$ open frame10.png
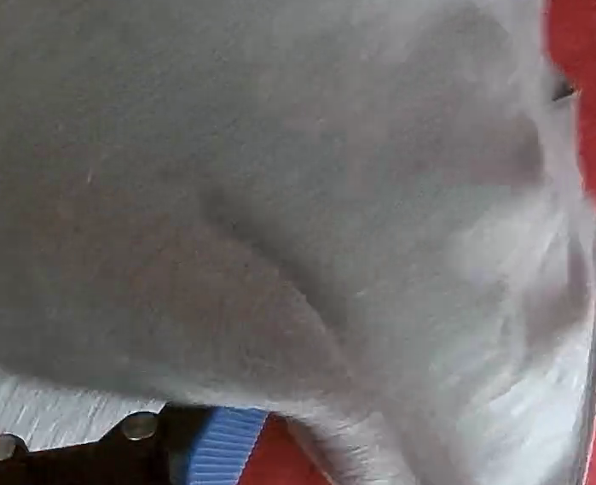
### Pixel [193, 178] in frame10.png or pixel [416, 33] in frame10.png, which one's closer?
pixel [193, 178] in frame10.png

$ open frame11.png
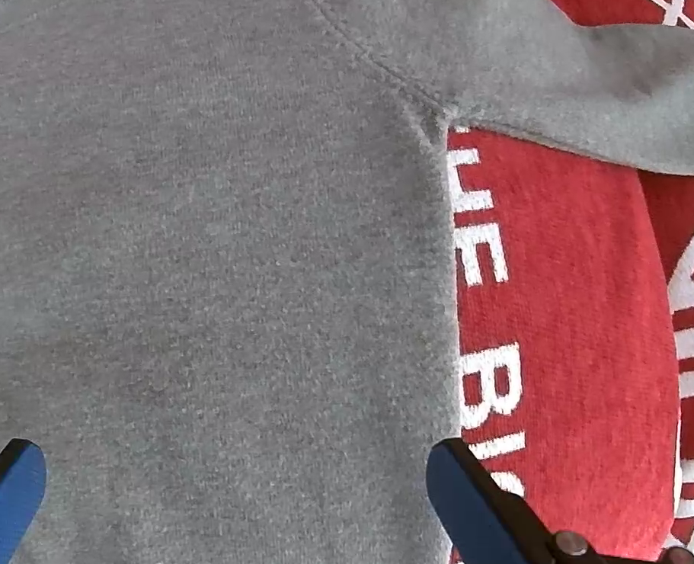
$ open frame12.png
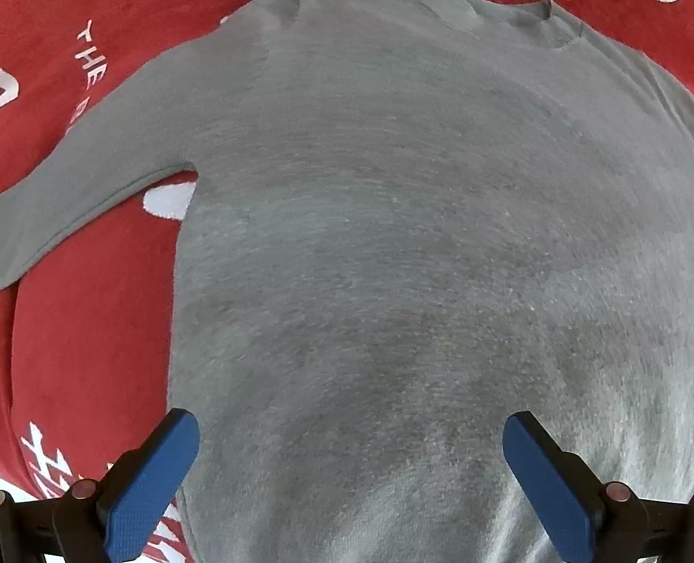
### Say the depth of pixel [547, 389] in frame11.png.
That's 19.1 cm.

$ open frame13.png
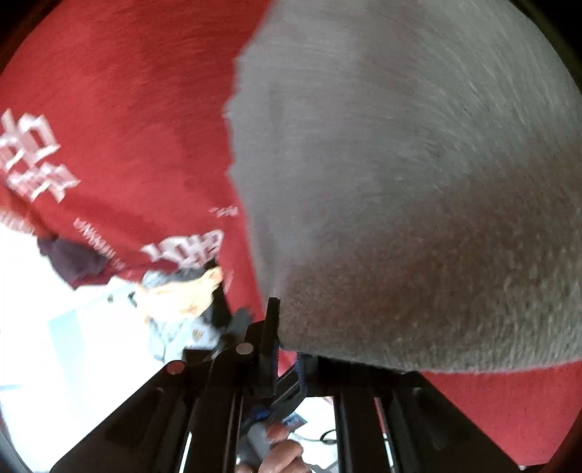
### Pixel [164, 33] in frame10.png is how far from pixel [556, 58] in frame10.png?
Roughly 26.6 cm.

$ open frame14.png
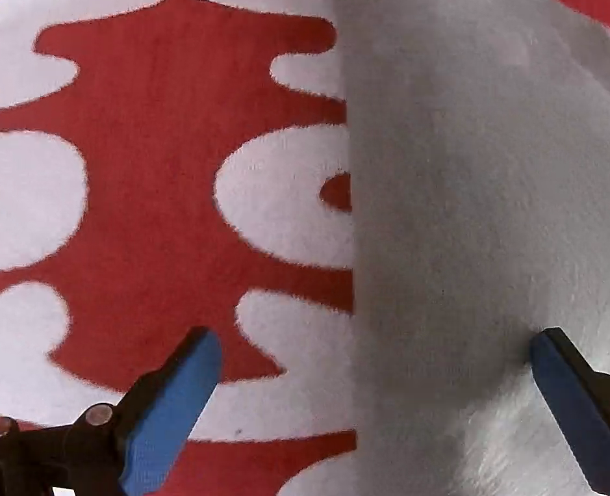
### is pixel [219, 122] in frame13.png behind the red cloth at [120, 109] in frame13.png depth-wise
Yes.

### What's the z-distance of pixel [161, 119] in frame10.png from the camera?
It's about 10.4 cm away.

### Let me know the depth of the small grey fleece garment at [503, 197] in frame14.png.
Looks like 10.7 cm.

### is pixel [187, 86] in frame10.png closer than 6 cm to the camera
No.

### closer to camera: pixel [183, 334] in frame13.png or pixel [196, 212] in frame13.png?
The nearer one is pixel [196, 212] in frame13.png.

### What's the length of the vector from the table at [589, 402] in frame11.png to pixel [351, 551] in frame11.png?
The distance is about 12.7 cm.

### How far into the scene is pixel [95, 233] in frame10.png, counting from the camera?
Roughly 9.6 cm.

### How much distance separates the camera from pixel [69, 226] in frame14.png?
About 12.9 cm.

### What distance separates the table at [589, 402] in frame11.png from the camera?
Roughly 19.5 cm from the viewpoint.

